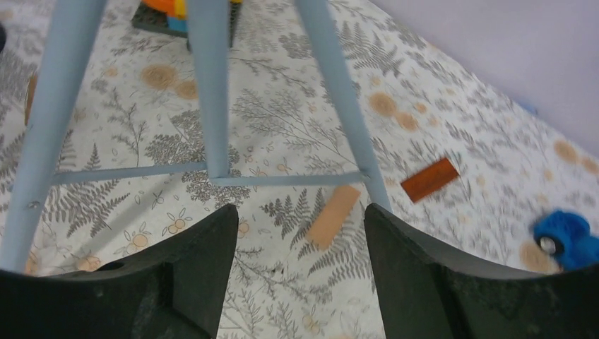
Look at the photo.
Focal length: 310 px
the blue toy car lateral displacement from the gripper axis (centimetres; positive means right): 29.8
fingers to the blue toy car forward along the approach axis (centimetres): 8.0
